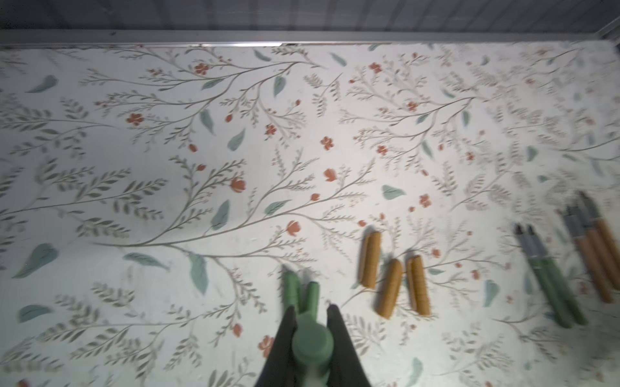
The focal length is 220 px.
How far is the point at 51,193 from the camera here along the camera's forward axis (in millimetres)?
198

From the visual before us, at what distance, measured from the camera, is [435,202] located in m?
0.28

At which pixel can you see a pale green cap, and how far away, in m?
[311,345], 0.063 m

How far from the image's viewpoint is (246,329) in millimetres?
200

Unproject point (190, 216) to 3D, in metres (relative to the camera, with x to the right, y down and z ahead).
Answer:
(-0.119, 0.021, 0.216)

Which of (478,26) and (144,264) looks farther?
(478,26)

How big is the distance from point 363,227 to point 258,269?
0.12m

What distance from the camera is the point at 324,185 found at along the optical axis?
9.97 inches

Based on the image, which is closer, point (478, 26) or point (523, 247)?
point (523, 247)

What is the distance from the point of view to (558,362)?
25.1cm

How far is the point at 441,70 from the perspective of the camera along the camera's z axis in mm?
344

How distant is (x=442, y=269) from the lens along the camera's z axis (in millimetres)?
254

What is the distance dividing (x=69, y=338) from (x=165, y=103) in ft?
0.71

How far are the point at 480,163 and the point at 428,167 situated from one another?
88 mm

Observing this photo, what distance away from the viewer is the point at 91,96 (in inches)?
8.99

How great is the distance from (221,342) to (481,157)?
38.8 centimetres

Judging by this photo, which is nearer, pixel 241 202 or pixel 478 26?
pixel 241 202

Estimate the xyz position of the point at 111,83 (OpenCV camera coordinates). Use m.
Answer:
(-0.216, -0.112, 0.236)
